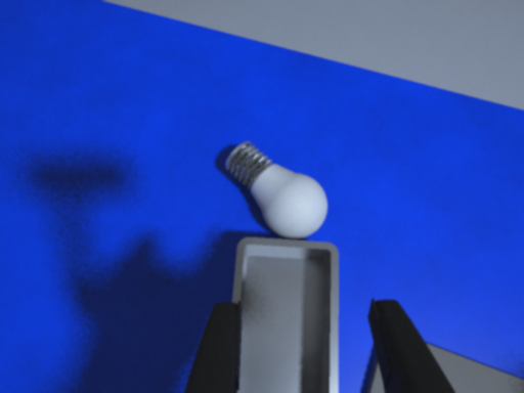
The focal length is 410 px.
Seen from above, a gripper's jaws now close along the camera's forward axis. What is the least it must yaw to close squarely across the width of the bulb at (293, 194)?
44 deg
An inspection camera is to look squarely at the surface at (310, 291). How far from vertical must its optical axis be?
0 deg
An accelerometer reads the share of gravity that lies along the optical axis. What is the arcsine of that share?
70 deg
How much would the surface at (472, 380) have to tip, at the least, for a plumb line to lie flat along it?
90 deg
